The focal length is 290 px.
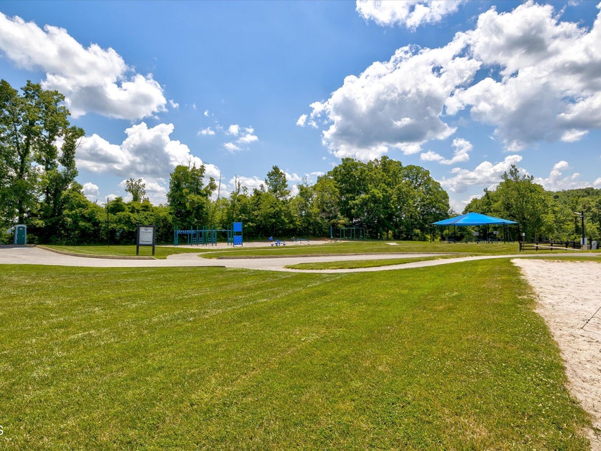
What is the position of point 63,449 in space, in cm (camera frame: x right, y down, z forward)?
(-192, 181, 223)

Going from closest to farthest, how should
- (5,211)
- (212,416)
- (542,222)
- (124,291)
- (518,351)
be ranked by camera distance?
(212,416) < (518,351) < (124,291) < (5,211) < (542,222)

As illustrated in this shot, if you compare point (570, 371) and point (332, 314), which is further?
point (332, 314)

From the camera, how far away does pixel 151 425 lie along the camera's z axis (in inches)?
101

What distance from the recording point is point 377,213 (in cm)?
5193

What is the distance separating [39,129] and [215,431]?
4467 cm

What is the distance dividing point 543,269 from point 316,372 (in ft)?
44.4

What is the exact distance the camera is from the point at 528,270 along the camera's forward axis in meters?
12.5

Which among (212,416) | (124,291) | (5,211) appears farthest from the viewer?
(5,211)

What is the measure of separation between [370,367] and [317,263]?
12.4 meters

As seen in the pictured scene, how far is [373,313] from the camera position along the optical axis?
616cm

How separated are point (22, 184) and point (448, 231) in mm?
66504

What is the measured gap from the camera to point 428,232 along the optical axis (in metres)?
56.0

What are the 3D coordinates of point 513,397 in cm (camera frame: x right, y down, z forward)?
(226, 183, 318)

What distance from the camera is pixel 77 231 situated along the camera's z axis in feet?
115

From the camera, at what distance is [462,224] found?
37.5 metres

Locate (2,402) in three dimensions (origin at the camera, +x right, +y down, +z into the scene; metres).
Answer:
(-3.04, 1.80, 2.78)

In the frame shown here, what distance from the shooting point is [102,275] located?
10551 millimetres

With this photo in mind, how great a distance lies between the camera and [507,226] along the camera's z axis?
4944 centimetres

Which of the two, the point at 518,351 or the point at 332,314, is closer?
the point at 518,351

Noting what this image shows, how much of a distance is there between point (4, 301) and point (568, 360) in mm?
10984

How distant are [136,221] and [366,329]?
129 feet

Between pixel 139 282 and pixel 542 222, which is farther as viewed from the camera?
pixel 542 222
